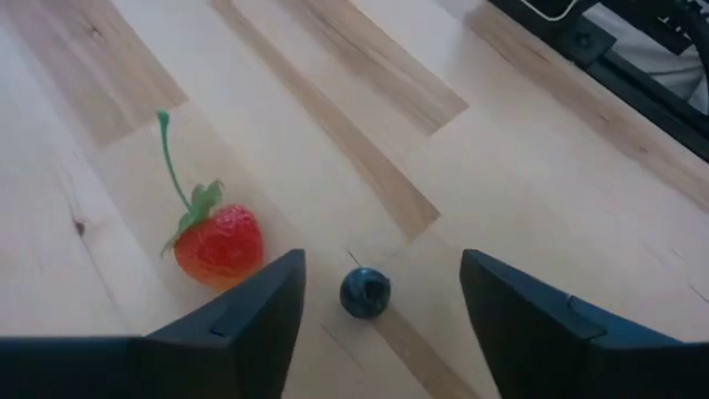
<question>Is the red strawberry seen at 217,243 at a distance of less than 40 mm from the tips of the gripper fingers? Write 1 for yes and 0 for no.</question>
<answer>0</answer>
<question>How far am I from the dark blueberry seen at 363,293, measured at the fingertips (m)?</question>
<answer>0.012</answer>
